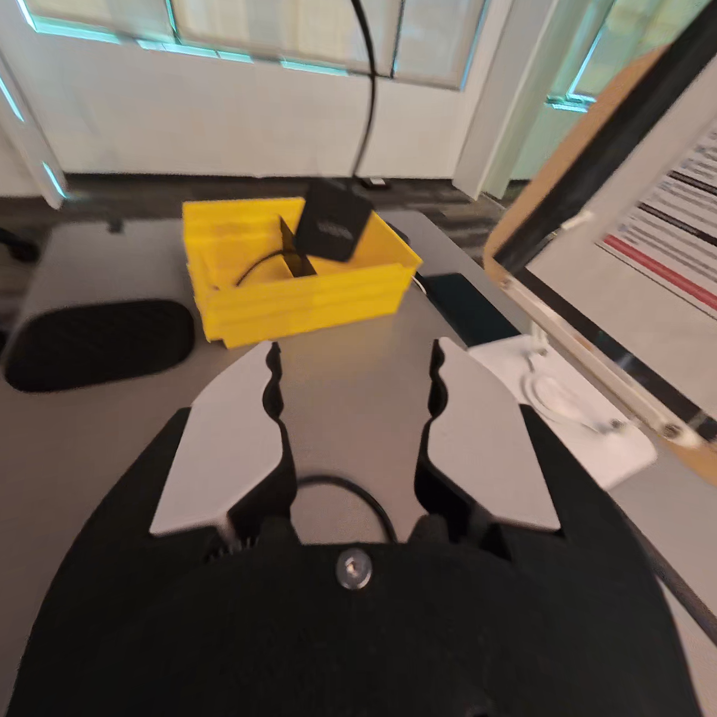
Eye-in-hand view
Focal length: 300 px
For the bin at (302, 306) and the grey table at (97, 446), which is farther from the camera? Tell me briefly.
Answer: the bin
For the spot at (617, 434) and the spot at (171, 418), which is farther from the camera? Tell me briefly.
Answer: the spot at (617, 434)
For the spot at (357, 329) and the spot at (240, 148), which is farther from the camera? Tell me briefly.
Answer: the spot at (240, 148)
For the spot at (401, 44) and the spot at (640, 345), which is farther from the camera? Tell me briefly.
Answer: the spot at (401, 44)
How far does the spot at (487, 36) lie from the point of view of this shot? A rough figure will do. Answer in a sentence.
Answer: It's roughly 246 cm from the lens.
